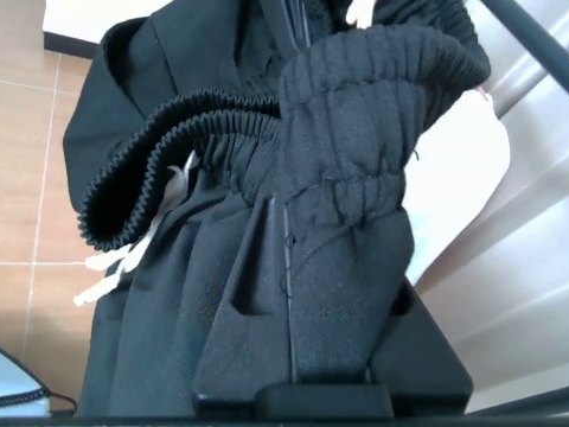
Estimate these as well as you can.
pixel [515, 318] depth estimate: 0.698 m
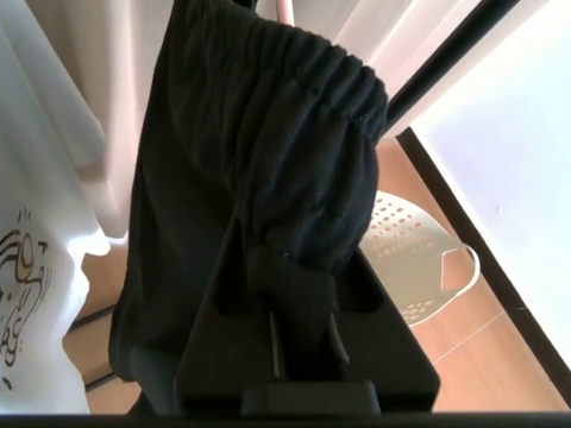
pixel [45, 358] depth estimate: 0.481 m
